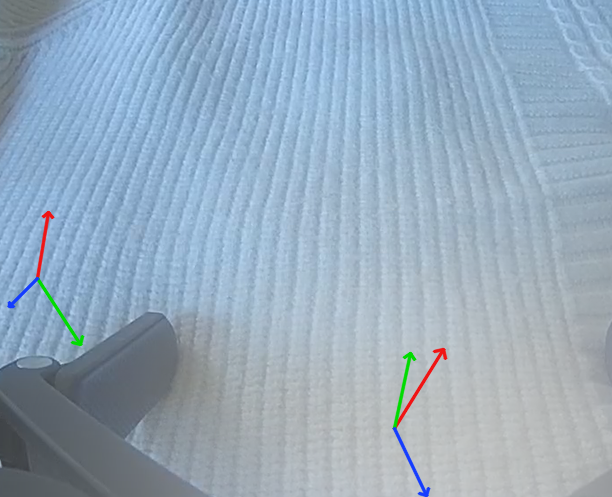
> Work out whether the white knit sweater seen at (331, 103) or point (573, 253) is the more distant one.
That would be the white knit sweater seen at (331, 103).
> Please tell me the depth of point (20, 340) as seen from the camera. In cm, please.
Somewhere near 15.1cm.
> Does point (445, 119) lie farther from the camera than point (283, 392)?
Yep
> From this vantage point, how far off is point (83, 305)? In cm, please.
Roughly 15.8cm from the viewpoint.
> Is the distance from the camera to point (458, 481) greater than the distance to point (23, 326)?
Nope
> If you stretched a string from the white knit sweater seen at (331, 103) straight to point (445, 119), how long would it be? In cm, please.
They're about 3.7cm apart.
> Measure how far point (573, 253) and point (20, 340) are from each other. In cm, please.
That's roughly 13.9cm.
